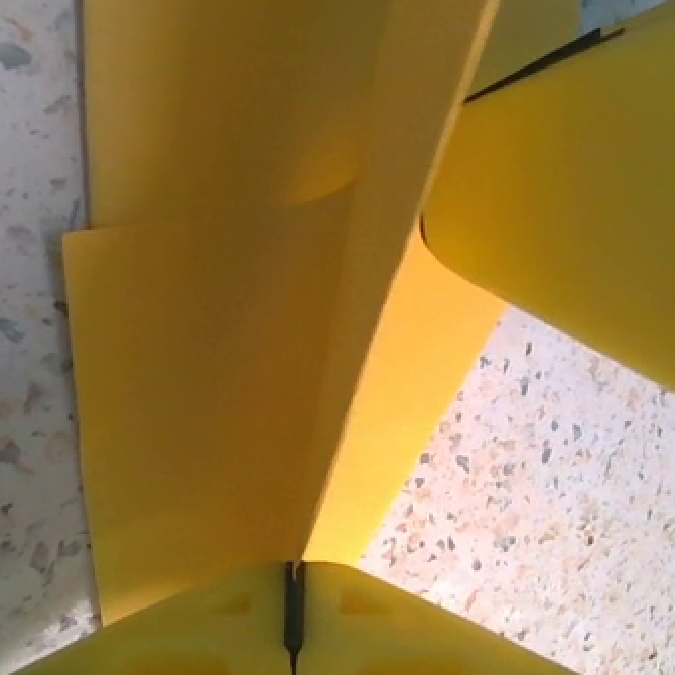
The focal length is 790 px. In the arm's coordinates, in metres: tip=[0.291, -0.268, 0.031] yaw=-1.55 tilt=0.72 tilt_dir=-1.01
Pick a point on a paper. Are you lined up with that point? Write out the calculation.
Paper: pixel (244, 218)
Going straight down, the gripper lands at: (222, 556)
Gap right in the image ≈ 0.004 m
Gap up in the image ≈ 0.046 m
Image right, in the arm's axes = (cos(yaw), sin(yaw)) = (cos(-1.55), sin(-1.55)) = (0.021, -1.000)
Image up, in the arm's axes = (-sin(yaw), cos(yaw)) = (1.000, 0.021)
Move = gap right * image right + gap up * image up = 0.004 * (0.021, -1.000) + 0.046 * (1.000, 0.021) = (0.046, -0.003) m
Target = tip + move = (0.291, -0.268) + (0.046, -0.003) = (0.337, -0.271) m
Distance to move = sqrt(0.046^2 + (-0.003)^2) = 0.046 m
Lined up (within 0.02 m)? 0.046 >= 0.02, so no
